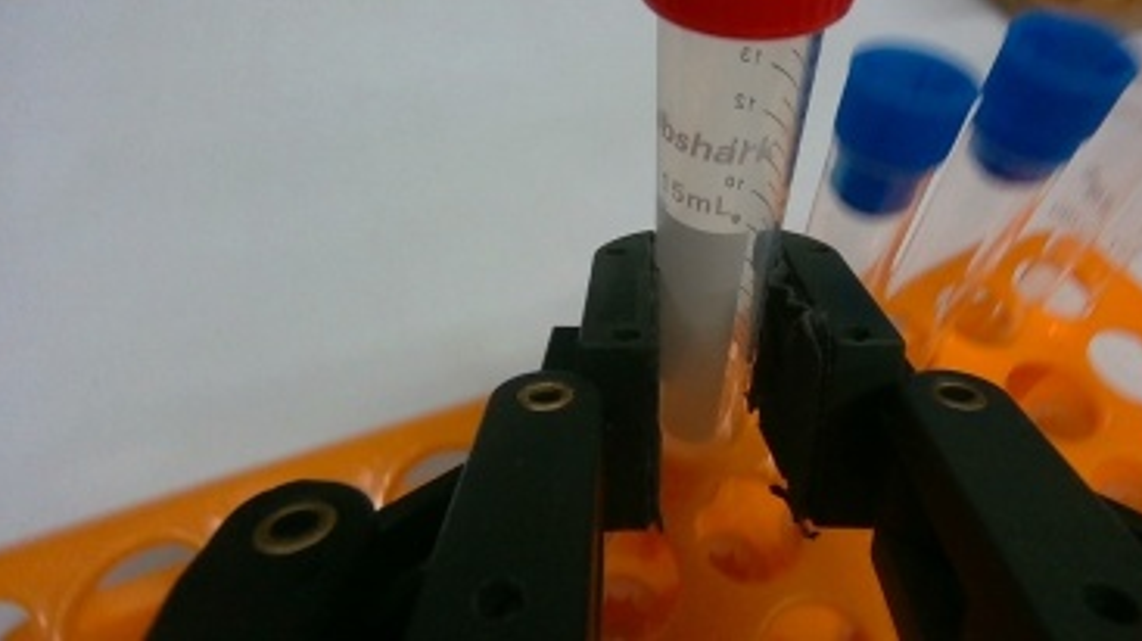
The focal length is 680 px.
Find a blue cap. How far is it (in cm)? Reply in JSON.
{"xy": [910, 91], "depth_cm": 7.8}
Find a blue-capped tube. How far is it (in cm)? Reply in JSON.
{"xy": [1062, 73], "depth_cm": 8.2}
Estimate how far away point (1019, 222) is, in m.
0.10
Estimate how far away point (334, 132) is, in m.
0.24
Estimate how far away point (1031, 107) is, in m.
0.09
